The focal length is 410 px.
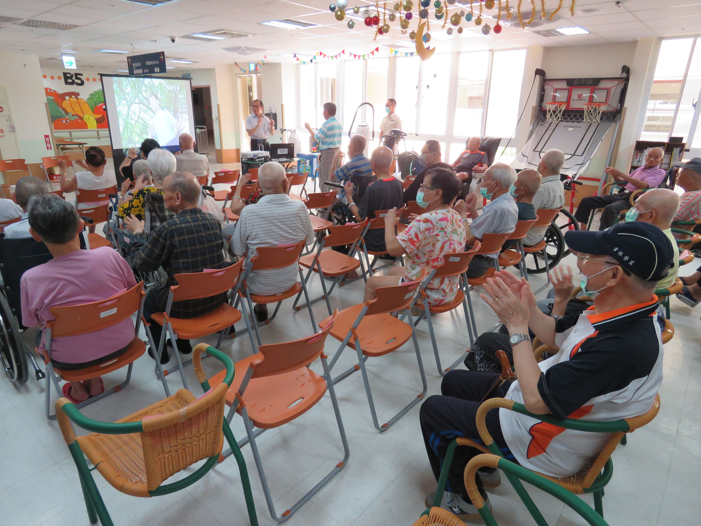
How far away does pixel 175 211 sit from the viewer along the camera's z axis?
259 centimetres

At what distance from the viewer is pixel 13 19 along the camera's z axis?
5.96 metres

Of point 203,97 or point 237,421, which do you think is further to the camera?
point 203,97

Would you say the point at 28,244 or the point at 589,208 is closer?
the point at 28,244

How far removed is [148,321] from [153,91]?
317 inches

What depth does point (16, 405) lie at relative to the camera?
7.77 ft

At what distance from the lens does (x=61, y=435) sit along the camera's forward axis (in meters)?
2.14

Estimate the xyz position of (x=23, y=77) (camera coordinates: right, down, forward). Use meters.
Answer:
(-7.48, -4.23, 9.34)

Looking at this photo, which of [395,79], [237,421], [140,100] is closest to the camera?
[237,421]

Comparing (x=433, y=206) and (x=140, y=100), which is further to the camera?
(x=140, y=100)

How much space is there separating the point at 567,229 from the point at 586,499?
4.92 m

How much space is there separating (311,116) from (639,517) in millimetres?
12864

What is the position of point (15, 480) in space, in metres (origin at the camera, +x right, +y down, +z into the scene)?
(-1.54, 1.00, 1.89)

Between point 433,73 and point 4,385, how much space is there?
10.2 metres

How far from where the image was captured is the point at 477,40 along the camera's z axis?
7.59m

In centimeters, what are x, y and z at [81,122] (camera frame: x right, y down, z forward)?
(-894, -465, 1356)

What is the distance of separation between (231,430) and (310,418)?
20.4 inches

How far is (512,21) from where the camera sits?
5855 millimetres

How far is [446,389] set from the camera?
6.27 feet

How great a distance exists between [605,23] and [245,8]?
497cm

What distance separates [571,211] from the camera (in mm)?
6996

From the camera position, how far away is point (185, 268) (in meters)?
2.44

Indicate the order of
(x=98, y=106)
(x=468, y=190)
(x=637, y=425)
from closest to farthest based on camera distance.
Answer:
(x=637, y=425), (x=468, y=190), (x=98, y=106)
